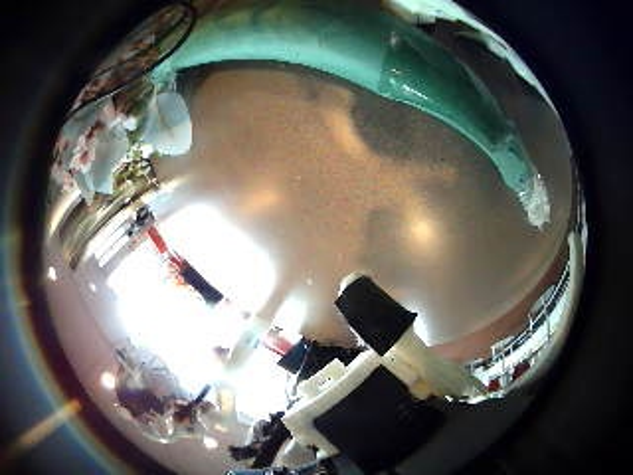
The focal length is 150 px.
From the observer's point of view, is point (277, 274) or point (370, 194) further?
point (277, 274)

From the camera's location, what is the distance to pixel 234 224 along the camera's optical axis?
156mm

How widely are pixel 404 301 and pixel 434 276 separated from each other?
0.045 m

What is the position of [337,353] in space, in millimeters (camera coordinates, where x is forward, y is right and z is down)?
(428, 90, 419)

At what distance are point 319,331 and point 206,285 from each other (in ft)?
3.563

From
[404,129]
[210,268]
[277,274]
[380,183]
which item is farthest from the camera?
[210,268]

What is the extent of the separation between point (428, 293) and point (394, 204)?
3.68 inches

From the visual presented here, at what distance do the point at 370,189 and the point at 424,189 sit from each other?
3.0 cm

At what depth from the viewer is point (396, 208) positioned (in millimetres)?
80

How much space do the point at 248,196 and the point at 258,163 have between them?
1.37 inches

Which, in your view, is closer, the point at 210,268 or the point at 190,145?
the point at 190,145

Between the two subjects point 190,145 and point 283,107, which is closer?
point 283,107

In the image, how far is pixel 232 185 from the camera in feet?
0.401

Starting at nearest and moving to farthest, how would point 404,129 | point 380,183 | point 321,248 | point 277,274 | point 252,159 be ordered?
1. point 404,129
2. point 380,183
3. point 252,159
4. point 321,248
5. point 277,274

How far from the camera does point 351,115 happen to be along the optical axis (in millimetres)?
61

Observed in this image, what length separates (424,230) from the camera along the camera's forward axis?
79mm

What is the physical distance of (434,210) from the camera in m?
0.070

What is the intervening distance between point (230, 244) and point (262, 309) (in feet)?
0.699

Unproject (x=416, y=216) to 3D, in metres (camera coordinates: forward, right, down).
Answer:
(0.077, 0.063, -0.010)

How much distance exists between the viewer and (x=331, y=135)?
7.1 centimetres

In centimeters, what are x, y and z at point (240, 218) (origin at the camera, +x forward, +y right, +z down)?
(14.5, -7.4, -1.5)

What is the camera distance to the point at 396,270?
4.16 inches

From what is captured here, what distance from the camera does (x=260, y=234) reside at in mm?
147
